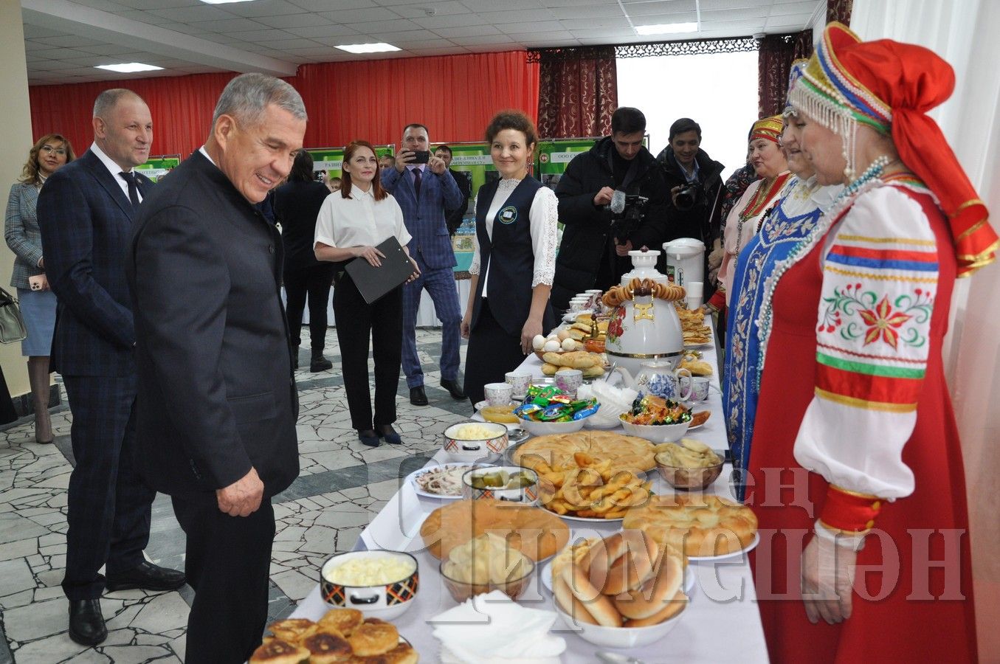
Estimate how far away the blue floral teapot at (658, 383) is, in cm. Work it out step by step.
Opposite edges: (616, 369), (691, 380)
True size ≈ 19.6 cm
Size in pixels = √((691 - 616)² + (380 - 369)²) = 76 px
Focal length ≈ 770 px
Depth = focal length × true size / size in pixels = 770 × 19.6 / 76 = 198.6 cm
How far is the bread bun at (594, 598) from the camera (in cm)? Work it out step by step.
Opposite edges: (562, 565), (618, 626)
True size ≈ 9.9 cm
Size in pixels = √((618 - 562)² + (626 - 565)²) = 83 px
Depth = focal length × true size / size in pixels = 770 × 9.9 / 83 = 91.8 cm
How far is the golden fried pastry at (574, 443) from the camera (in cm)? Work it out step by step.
Opposite edges: (518, 447), (654, 453)
True size ≈ 27.5 cm
Size in pixels = √((654 - 518)² + (453 - 447)²) = 136 px
Depth = focal length × true size / size in pixels = 770 × 27.5 / 136 = 155.7 cm
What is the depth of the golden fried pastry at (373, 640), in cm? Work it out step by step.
Opposite edges: (347, 638), (399, 638)
True size ≈ 6.0 cm
Size in pixels = 399 - 347 = 52 px
Depth = focal length × true size / size in pixels = 770 × 6.0 / 52 = 88.8 cm
